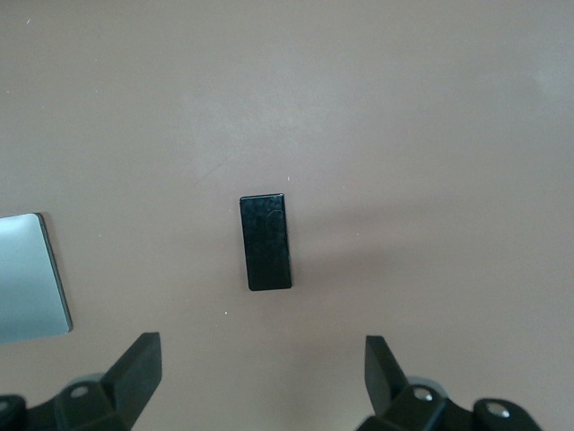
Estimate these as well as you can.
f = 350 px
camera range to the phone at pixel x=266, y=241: 567 mm
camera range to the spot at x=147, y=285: 590 mm
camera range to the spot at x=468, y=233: 570 mm
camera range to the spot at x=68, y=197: 570 mm
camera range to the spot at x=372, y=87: 539 mm
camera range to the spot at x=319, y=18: 526 mm
